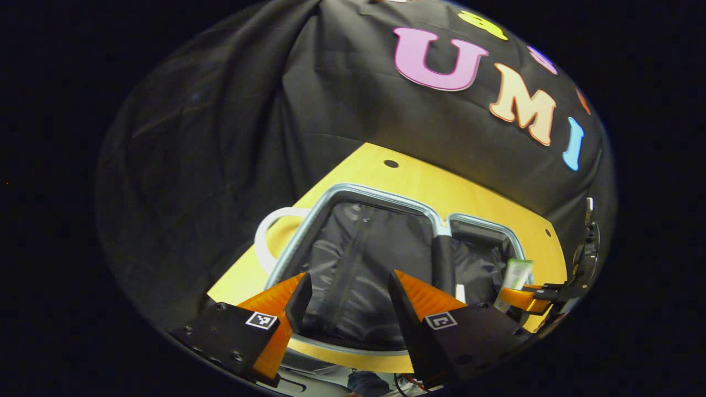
Compute the depth of the spot at pixel x=433, y=264 in camera coordinates. Use cm. Roughly is fine. Number only.
=> 24
Depth estimate for the spot at pixel x=373, y=156, please. Use cm. Roughly is fine. Number only.
=> 61
Pick the nearer of the spot at pixel x=290, y=213 and the spot at pixel x=264, y=181.
=> spot at pixel x=290, y=213
From where the camera sits, does the spot at pixel x=434, y=175 lie nearer than the spot at pixel x=299, y=240? Yes or no?
=> no
Tell me the distance from the viewpoint to the spot at pixel x=348, y=310. Use cm. Roughly is fine. Number only.
=> 18
